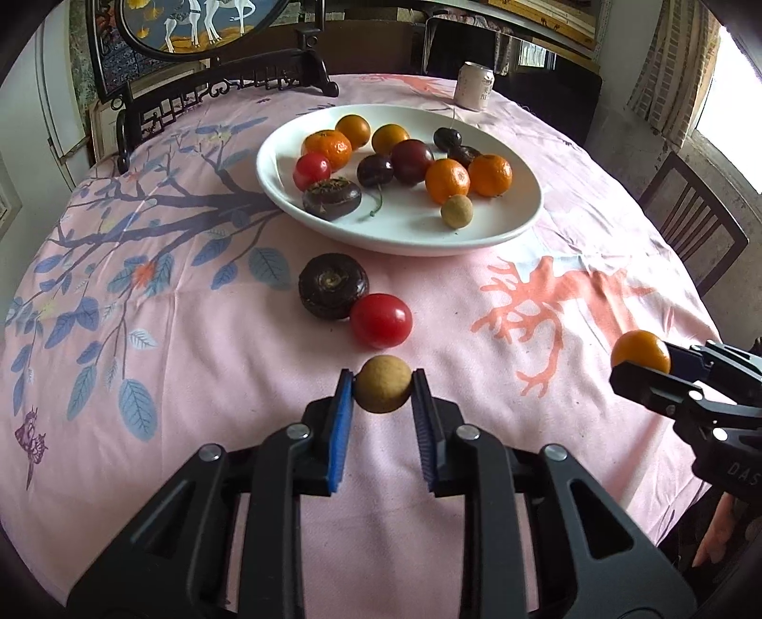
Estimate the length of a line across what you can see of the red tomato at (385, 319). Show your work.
Real span ~ 3.2 cm
Edge pixels: (351, 328), (411, 314)
Span in the image = sqrt((411 - 351)**2 + (328 - 314)**2) = 62 px
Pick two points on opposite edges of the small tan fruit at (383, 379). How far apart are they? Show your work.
Real span ~ 2.5 cm
Edge pixels: (383, 354), (383, 414)
Span in the image = 414 - 354 = 60 px
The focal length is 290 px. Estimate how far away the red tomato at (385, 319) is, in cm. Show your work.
Distance = focal length * real span / span in the image = 290 * 3.2 / 62 = 15.0 cm
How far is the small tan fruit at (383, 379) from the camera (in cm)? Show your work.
Distance = focal length * real span / span in the image = 290 * 2.5 / 60 = 12.1 cm
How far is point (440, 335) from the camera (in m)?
0.169
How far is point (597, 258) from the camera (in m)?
0.224
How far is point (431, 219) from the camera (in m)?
0.217
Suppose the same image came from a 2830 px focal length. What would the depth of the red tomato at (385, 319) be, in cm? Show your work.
Distance = focal length * real span / span in the image = 2830 * 3.2 / 62 = 146.1 cm
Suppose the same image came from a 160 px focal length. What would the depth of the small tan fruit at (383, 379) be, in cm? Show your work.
Distance = focal length * real span / span in the image = 160 * 2.5 / 60 = 6.7 cm
